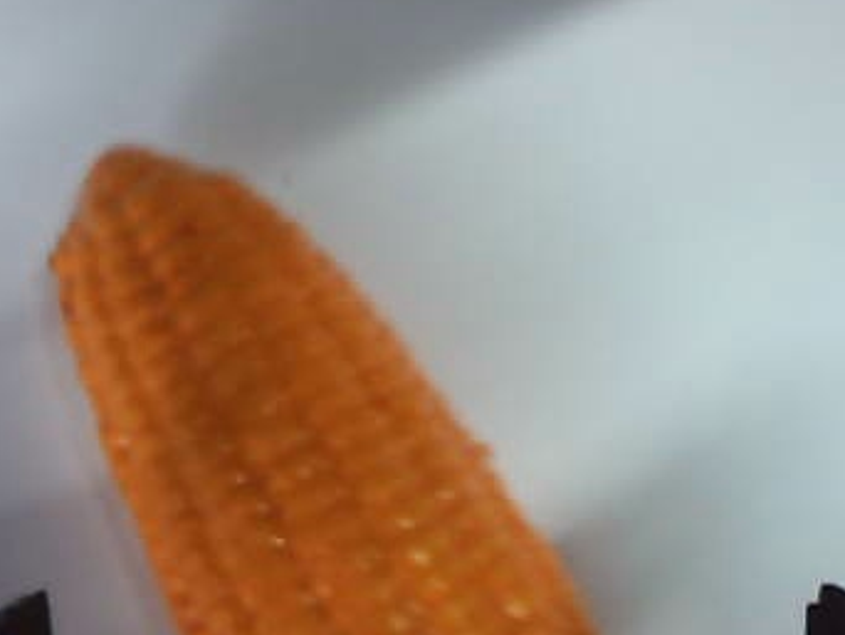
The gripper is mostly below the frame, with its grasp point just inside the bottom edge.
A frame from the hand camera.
**Quick check: fingertips to the corn at pixel (x=366, y=601), along the approach axis, how far?**
10 millimeters

**How far apart sideways are the gripper tips and the corn at pixel (x=366, y=601), and in what direction?**
8 millimeters left

